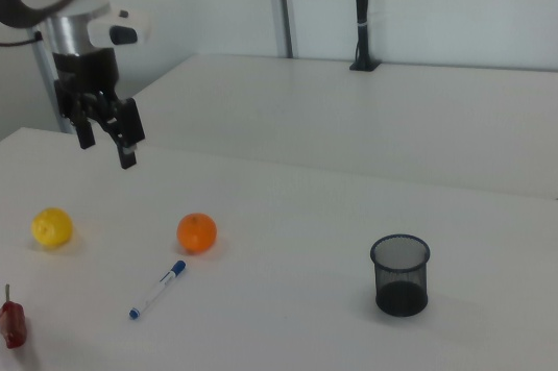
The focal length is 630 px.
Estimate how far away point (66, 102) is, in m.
0.883
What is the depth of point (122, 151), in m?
0.849
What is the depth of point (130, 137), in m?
0.825
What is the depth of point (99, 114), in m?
0.827
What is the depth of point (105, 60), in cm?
79.5
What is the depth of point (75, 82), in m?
0.791
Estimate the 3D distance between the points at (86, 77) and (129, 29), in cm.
8.4
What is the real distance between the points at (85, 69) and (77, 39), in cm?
4.2
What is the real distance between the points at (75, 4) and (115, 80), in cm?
11.6
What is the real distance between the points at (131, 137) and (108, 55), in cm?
10.6
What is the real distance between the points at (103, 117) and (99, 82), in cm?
5.2
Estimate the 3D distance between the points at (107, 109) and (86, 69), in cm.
6.1
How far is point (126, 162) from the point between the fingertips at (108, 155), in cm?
5.3
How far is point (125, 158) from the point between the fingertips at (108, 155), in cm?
5.3
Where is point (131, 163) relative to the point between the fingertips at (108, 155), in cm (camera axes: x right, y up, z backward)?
4.1, -1.2, 3.7
